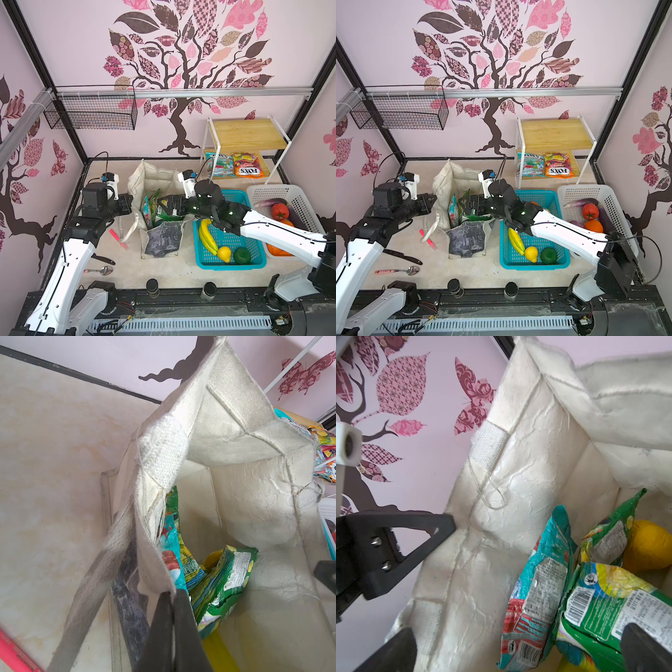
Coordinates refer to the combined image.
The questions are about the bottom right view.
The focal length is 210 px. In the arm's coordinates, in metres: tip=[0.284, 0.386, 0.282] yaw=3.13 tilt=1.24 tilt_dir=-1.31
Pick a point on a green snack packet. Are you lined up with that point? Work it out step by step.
Green snack packet: pixel (633, 607)
Going straight down, the gripper lands at: (615, 665)
Error right in the picture ≈ 0.032 m
Error up in the picture ≈ 0.032 m
Picture right, in the arm's axes = (cos(yaw), sin(yaw)) = (cos(3.13), sin(3.13)) = (-1.000, 0.012)
Picture up, in the arm's axes = (-sin(yaw), cos(yaw)) = (-0.012, -1.000)
Move = error right · picture right + error up · picture up = 0.032 · (-1.000, 0.012) + 0.032 · (-0.012, -1.000) = (-0.032, -0.032) m
New position = tip + move = (0.284, 0.386) + (-0.032, -0.032) = (0.252, 0.354) m
Length of the move = √((-0.032)² + (-0.032)²) = 0.045 m
Lined up (within 0.02 m)? 0.045 ≥ 0.02, so no
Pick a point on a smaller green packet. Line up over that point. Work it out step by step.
Smaller green packet: pixel (611, 532)
Going straight down, the gripper lands at: (615, 665)
Error right in the picture ≈ 0.030 m
Error up in the picture ≈ 0.116 m
Picture right, in the arm's axes = (cos(yaw), sin(yaw)) = (cos(3.13), sin(3.13)) = (-1.000, 0.012)
Picture up, in the arm's axes = (-sin(yaw), cos(yaw)) = (-0.012, -1.000)
Move = error right · picture right + error up · picture up = 0.030 · (-1.000, 0.012) + 0.116 · (-0.012, -1.000) = (-0.031, -0.116) m
New position = tip + move = (0.284, 0.386) + (-0.031, -0.116) = (0.253, 0.270) m
Length of the move = √((-0.031)² + (-0.116)²) = 0.120 m
Lined up before moving (within 0.02 m)? 0.120 ≥ 0.02, so no
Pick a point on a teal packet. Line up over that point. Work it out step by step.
Teal packet: pixel (539, 591)
Going straight down, the gripper lands at: (615, 665)
Error right in the picture ≈ -0.049 m
Error up in the picture ≈ 0.060 m
Picture right, in the arm's axes = (cos(yaw), sin(yaw)) = (cos(3.13), sin(3.13)) = (-1.000, 0.012)
Picture up, in the arm's axes = (-sin(yaw), cos(yaw)) = (-0.012, -1.000)
Move = error right · picture right + error up · picture up = -0.049 · (-1.000, 0.012) + 0.060 · (-0.012, -1.000) = (0.048, -0.061) m
New position = tip + move = (0.284, 0.386) + (0.048, -0.061) = (0.332, 0.325) m
Length of the move = √(0.048² + (-0.061)²) = 0.078 m
Lined up before moving (within 0.02 m)? 0.078 ≥ 0.02, so no
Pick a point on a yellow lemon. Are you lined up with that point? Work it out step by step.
Yellow lemon: pixel (650, 545)
Going straight down, the gripper lands at: (615, 665)
Error right in the picture ≈ 0.059 m
Error up in the picture ≈ 0.120 m
Picture right, in the arm's axes = (cos(yaw), sin(yaw)) = (cos(3.13), sin(3.13)) = (-1.000, 0.012)
Picture up, in the arm's axes = (-sin(yaw), cos(yaw)) = (-0.012, -1.000)
Move = error right · picture right + error up · picture up = 0.059 · (-1.000, 0.012) + 0.120 · (-0.012, -1.000) = (-0.060, -0.119) m
New position = tip + move = (0.284, 0.386) + (-0.060, -0.119) = (0.224, 0.267) m
Length of the move = √((-0.060)² + (-0.119)²) = 0.133 m
Lined up (within 0.02 m)? 0.133 ≥ 0.02, so no
